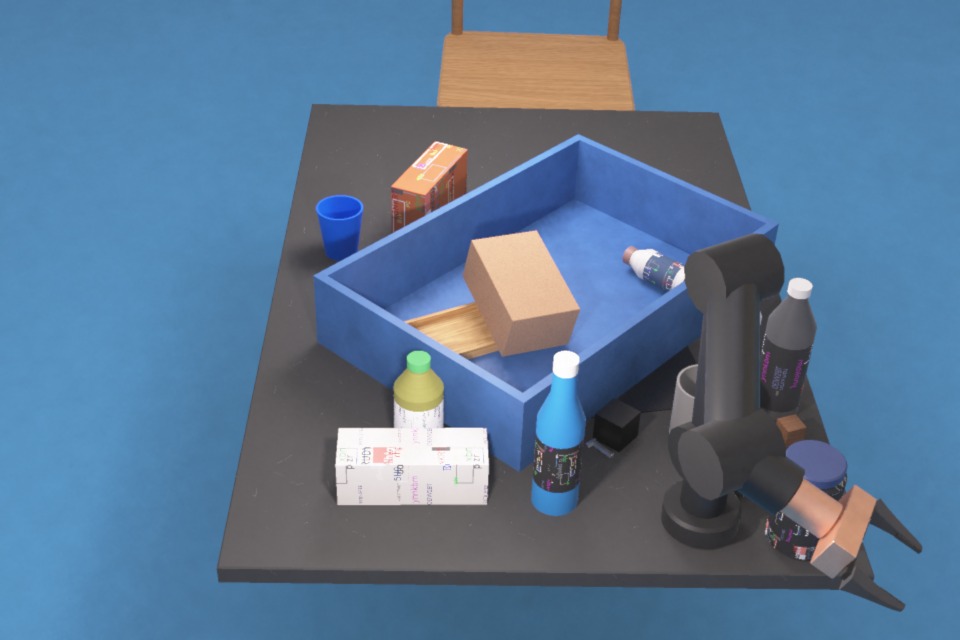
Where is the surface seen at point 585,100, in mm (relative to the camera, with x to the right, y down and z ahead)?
(236, -490, 2880)

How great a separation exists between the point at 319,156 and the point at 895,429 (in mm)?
1329

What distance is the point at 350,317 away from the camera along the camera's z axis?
1827mm

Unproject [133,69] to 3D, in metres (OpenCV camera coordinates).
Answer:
(-1.065, -0.770, 3.966)

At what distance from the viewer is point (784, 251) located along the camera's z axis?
3.25 metres

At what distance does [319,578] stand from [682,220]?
2.927ft

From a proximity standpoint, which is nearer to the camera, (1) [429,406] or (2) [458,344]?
(1) [429,406]

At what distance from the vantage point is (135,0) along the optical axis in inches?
172.68

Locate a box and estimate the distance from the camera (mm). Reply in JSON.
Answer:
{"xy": [412, 466], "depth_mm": 1611}

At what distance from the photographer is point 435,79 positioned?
3969mm

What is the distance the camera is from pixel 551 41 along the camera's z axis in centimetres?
312.5

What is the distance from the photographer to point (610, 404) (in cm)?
175.3

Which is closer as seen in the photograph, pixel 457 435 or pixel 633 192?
pixel 457 435

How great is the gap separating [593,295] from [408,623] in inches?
27.03

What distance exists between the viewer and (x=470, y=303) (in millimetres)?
1975

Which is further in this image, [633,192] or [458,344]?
[633,192]

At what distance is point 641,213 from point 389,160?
0.49 metres

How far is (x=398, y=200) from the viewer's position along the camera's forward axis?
209.2 cm
